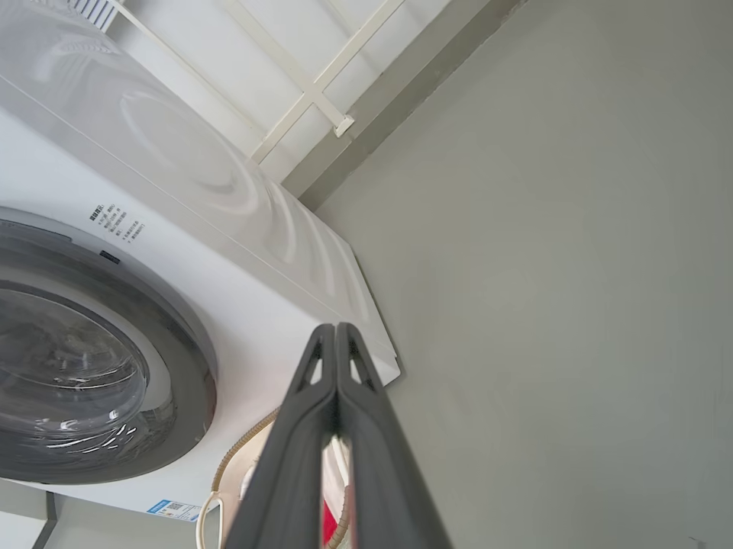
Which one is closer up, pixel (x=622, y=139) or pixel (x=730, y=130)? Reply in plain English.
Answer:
Pixel (x=730, y=130), it seems.
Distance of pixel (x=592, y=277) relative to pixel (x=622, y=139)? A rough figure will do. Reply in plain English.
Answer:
Just about 26 cm.
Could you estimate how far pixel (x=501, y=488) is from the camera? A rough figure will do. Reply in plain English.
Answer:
It's roughly 45 cm from the lens.
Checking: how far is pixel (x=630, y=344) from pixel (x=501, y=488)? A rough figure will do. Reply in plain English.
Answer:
About 23 cm.
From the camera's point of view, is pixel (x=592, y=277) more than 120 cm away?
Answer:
No
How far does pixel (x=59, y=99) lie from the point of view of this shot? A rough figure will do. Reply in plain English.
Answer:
Close to 36 cm.
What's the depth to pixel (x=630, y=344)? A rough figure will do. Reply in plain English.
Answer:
Estimated at 46 cm.
